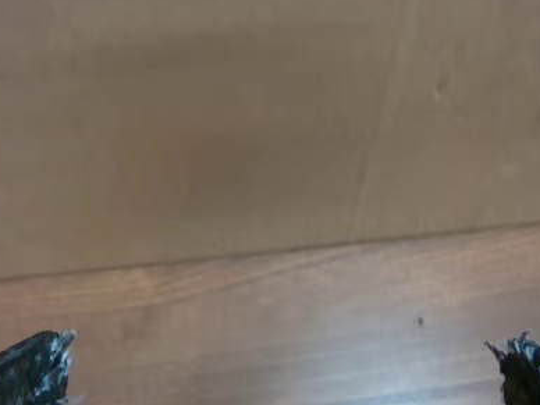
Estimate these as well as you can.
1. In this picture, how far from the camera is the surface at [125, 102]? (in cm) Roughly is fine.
The camera is 32 centimeters from the surface at [125, 102].
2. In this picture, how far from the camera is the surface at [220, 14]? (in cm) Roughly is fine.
The camera is 27 centimeters from the surface at [220, 14].
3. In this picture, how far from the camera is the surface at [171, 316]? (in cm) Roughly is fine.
The camera is 49 centimeters from the surface at [171, 316].
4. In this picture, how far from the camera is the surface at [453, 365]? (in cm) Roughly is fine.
The camera is 44 centimeters from the surface at [453, 365].
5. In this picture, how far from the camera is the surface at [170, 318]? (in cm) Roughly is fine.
The camera is 49 centimeters from the surface at [170, 318].
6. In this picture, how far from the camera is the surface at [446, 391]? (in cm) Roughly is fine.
The camera is 43 centimeters from the surface at [446, 391].
